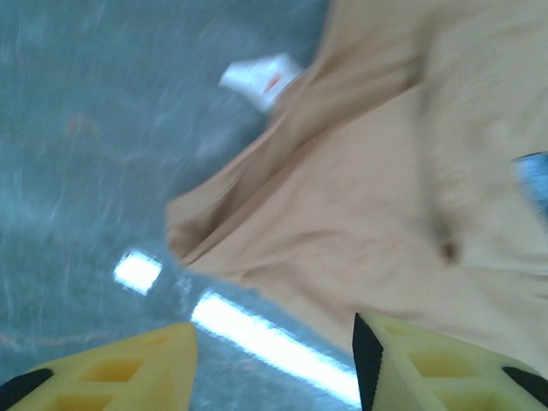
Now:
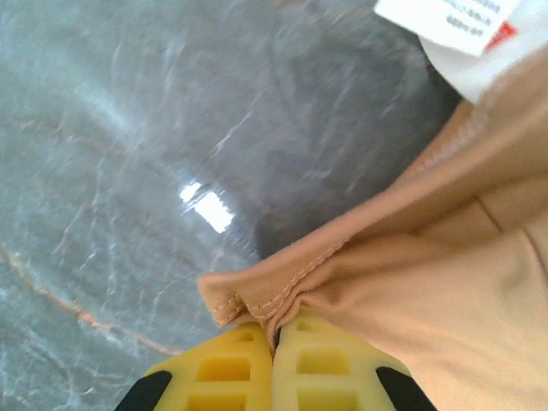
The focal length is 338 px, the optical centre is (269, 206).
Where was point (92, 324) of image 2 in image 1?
[3, 340]
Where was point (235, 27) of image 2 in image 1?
[45, 161]
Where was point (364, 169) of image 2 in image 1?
[121, 209]
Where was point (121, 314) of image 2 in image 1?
[20, 328]
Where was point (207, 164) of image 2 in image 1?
[49, 225]
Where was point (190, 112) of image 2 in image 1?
[33, 202]
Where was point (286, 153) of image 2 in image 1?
[85, 210]
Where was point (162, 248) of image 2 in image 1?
[36, 277]
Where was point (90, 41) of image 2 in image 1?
out of view
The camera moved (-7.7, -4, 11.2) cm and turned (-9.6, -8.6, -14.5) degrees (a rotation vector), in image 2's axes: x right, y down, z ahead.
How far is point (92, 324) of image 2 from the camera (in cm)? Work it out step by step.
Same point in image 1: (3, 340)
Lens distortion: small
Corrected for the turn = (3, 340) rotated by (9.6, 8.6, 14.5) degrees = (69, 214)
Shift in y = 214 - 324 = -110 px
Pixels from centre = 214 - 206 = 8 px
Depth = (focal length * move down - pixels from centre * move ahead) / shift = (338 * (-4) - 8 * 11.2) / (-110) = (-1352 - 89.6) / (-110) = -1441.6 / (-110) = 13.1 cm
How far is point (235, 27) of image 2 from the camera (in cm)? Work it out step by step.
Same point in image 1: (45, 161)
Lens distortion: small
Corrected for the turn = (45, 161) rotated by (9.6, 8.6, 14.5) degrees = (127, 60)
Shift in x = 127 - 235 = -108 px
Pixels from centre = 127 - 269 = -142 px
Depth = (focal length * move right - pixels from centre * move ahead) / shift = (338 * (-7.7) - (-142) * 11.2) / (-108) = (-2602.6 - (-1590.4)) / (-108) = -1012.2 / (-108) = 9.4 cm
